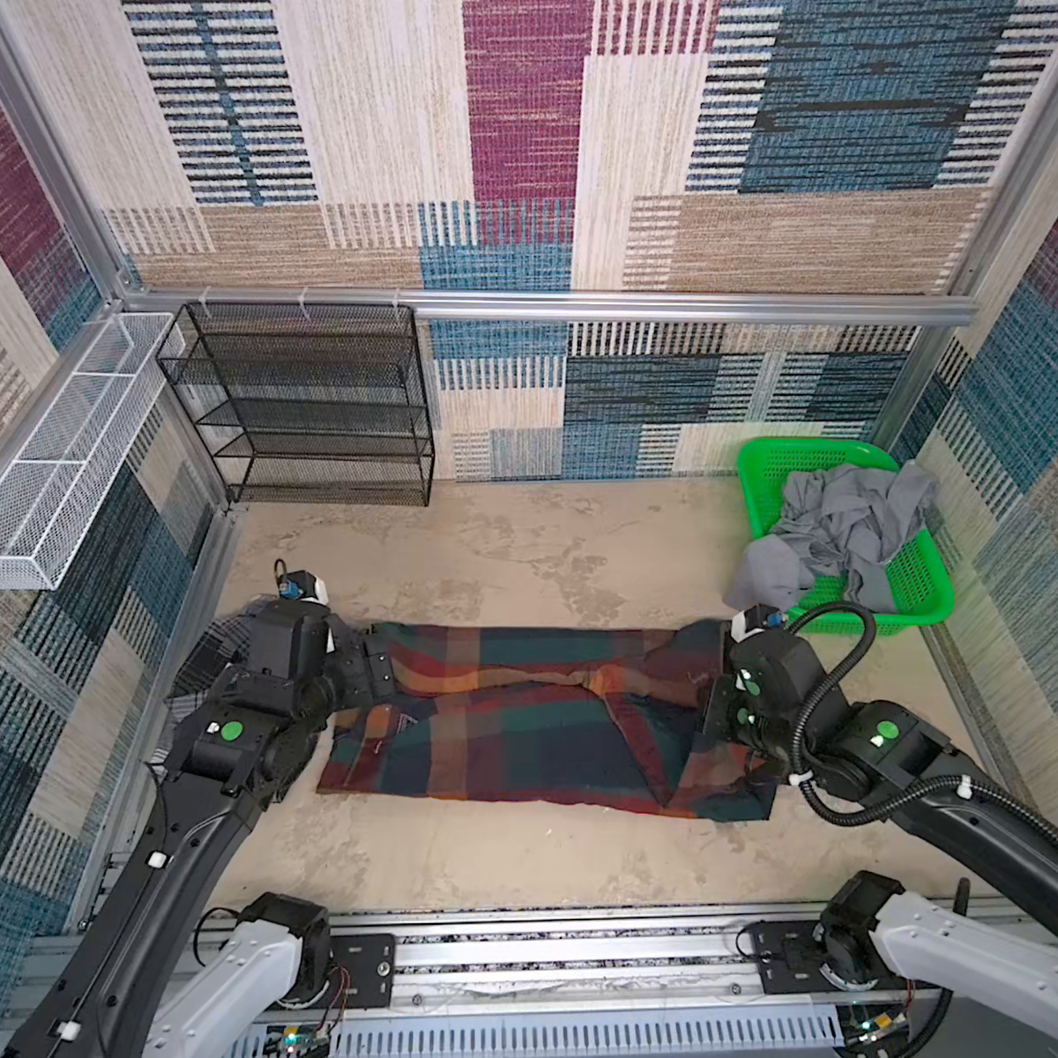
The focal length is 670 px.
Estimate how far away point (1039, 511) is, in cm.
85.6
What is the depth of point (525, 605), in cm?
107.1
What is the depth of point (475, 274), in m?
0.958
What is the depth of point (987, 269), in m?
0.933
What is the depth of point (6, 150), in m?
0.756
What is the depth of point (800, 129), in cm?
81.6
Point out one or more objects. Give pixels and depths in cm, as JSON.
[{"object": "black wire mesh shelf", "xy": [297, 403], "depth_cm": 113.0}, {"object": "white wire mesh tray", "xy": [30, 530], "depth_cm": 71.7}]
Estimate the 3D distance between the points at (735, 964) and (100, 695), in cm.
87.3
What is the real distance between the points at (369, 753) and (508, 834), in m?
0.211
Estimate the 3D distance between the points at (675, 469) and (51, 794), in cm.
107.8
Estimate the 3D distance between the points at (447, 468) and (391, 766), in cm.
56.9
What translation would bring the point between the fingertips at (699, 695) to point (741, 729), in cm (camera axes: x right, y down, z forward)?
0.7, 0.7, -12.6
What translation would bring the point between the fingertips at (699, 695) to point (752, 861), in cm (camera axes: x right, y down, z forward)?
7.5, 21.4, 3.6
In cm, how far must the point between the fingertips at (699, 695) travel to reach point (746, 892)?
24.9
